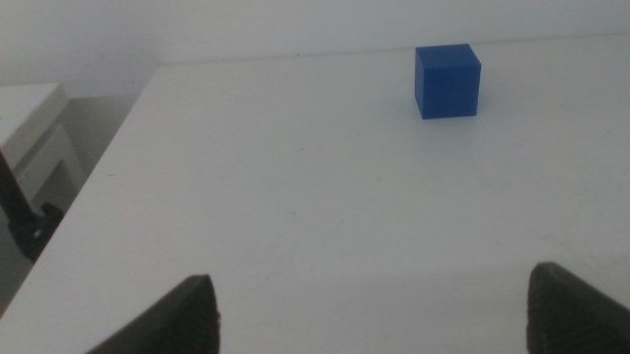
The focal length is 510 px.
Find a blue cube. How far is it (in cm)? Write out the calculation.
Location: (447, 82)
Opposite edges: (447, 45), (447, 117)
Size in pixels = 117 - 45 = 72 px
True size ≈ 6.6 cm
Distance = focal length · true size / size in pixels = 510 · 6.6 / 72 = 46.8 cm
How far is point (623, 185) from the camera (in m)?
0.38
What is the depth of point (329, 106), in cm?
50.5
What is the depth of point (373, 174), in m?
0.41
